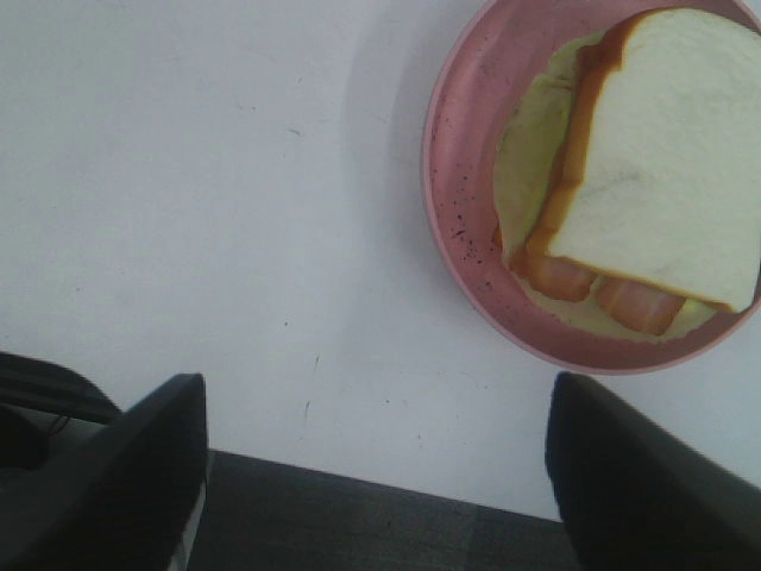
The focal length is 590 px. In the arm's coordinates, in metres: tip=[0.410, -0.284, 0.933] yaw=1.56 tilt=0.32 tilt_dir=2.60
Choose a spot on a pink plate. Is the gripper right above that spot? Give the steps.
Pink plate: at (505, 46)
Where the gripper would land: (310, 290)
Offset right in the image ≈ 0.100 m
Offset up in the image ≈ 0.126 m
Image right, in the arm's axes = (cos(yaw), sin(yaw)) = (cos(1.56), sin(1.56)) = (0.011, 1.000)
Image up, in the arm's axes = (-sin(yaw), cos(yaw)) = (-1.000, 0.011)
Move = offset right * image right + offset up * image up = 0.100 * (0.011, 1.000) + 0.126 * (-1.000, 0.011) = (-0.125, 0.101) m
Target = tip + move = (0.410, -0.284) + (-0.125, 0.101) = (0.285, -0.183) m
Length of the move = sqrt((-0.125)^2 + 0.101^2) = 0.161 m
Lined up (within 0.02 m)? 0.161 >= 0.02, so no
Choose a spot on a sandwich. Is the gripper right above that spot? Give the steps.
Sandwich: at (627, 169)
Where the gripper would land: (310, 290)
Offset right in the image ≈ 0.139 m
Offset up in the image ≈ 0.062 m
Image right, in the arm's axes = (cos(yaw), sin(yaw)) = (cos(1.56), sin(1.56)) = (0.011, 1.000)
Image up, in the arm's axes = (-sin(yaw), cos(yaw)) = (-1.000, 0.011)
Move = offset right * image right + offset up * image up = 0.139 * (0.011, 1.000) + 0.062 * (-1.000, 0.011) = (-0.060, 0.140) m
Target = tip + move = (0.410, -0.284) + (-0.060, 0.140) = (0.350, -0.144) m
Length of the move = sqrt((-0.060)^2 + 0.140^2) = 0.152 m
Lined up (within 0.02 m)? 0.152 >= 0.02, so no
